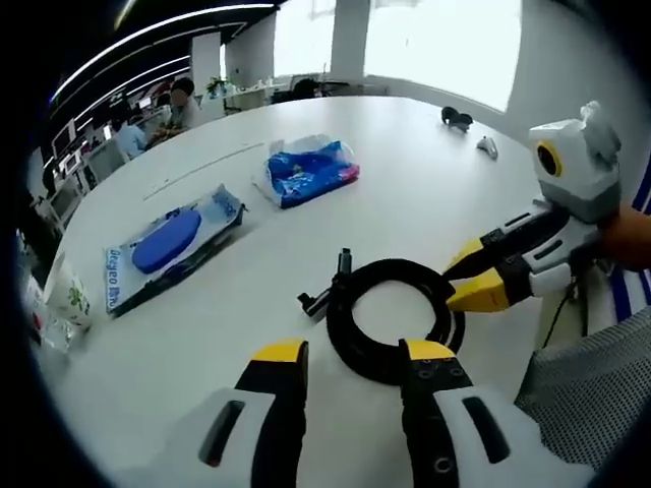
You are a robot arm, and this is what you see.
Need to know how much deeper pixel (x=437, y=161) is than pixel (x=280, y=259).
A) 19.8 cm
B) 37.6 cm
A) 19.8 cm

Depth comparison between pixel (x=295, y=134) and pixel (x=412, y=80): which is farther?
A) pixel (x=295, y=134)
B) pixel (x=412, y=80)
B) pixel (x=412, y=80)

Could you estimate how far pixel (x=428, y=324) is from the camera?
A) 15.8 cm
B) 30.3 cm
A) 15.8 cm

Compute the depth of pixel (x=220, y=86) in camera coordinates.
A) 588.7 cm
B) 110.1 cm
C) 192.5 cm
D) 336.7 cm
C) 192.5 cm

